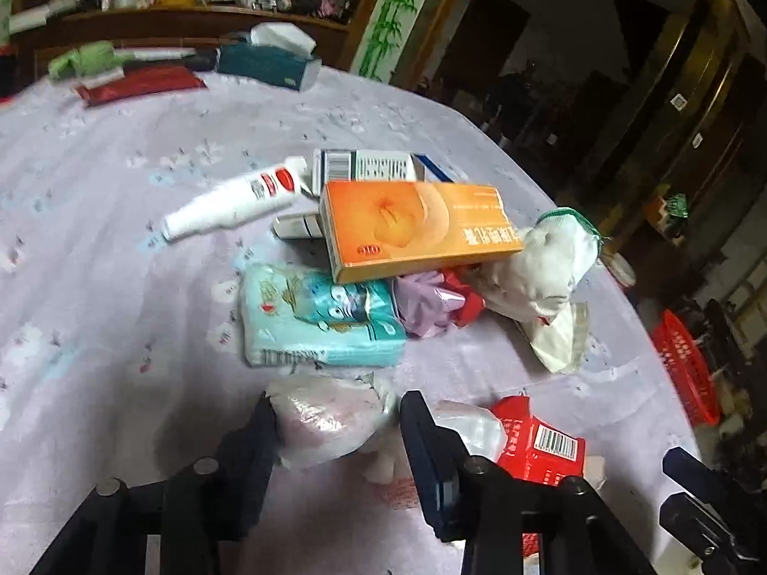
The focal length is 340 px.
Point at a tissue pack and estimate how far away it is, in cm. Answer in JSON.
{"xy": [354, 337], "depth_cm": 15.2}
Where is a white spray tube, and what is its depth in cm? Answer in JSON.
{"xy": [240, 199], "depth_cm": 19.1}
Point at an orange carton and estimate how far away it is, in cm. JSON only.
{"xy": [385, 229], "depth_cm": 15.0}
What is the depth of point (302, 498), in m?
0.119
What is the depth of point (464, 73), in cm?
357.1
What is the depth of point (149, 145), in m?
0.237
